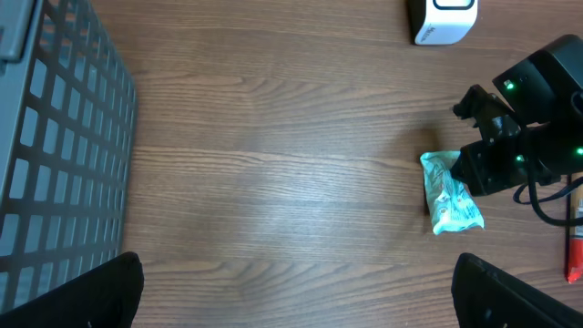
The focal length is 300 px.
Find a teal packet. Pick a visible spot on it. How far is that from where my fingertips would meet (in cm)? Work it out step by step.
Where the fingertips would meet: at (291, 269), depth ≈ 9.5 cm
Teal packet: at (454, 210), depth ≈ 42.2 cm
Ahead = object depth - fingertip depth = 42.2 - 9.5 = 32.7 cm
Right of the fingertips ≈ 23.0 cm
Down from the fingertips ≈ 3.2 cm
Straight-line distance = √(ahead² + right² + down²) = √(32.7² + 23.0² + 3.2²) = 40.1 cm
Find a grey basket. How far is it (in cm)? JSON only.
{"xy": [67, 90], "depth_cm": 24.5}
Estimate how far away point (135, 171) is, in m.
0.43
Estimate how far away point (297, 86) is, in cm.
48.2
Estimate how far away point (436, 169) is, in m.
0.45
